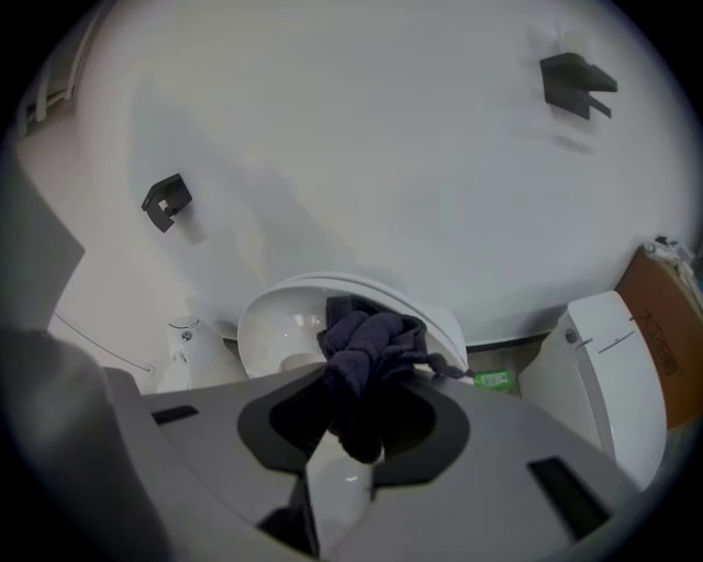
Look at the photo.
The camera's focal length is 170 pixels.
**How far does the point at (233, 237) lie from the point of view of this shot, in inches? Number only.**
18.5

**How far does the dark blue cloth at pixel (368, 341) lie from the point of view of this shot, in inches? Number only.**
3.5

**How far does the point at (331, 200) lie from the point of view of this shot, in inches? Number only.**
14.2

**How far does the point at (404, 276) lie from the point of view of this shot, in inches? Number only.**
18.9

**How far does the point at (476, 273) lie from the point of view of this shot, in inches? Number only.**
17.0

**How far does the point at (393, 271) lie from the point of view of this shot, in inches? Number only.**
18.7

